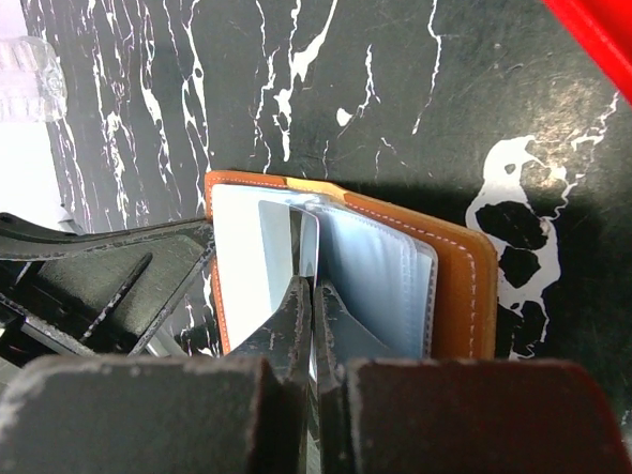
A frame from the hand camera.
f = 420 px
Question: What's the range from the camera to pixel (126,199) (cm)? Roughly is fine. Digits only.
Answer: 33

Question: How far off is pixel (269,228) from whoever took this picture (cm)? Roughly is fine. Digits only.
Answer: 17

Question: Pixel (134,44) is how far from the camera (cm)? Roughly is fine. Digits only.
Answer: 24

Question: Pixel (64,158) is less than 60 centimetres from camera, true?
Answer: yes

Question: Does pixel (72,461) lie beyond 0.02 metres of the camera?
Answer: yes

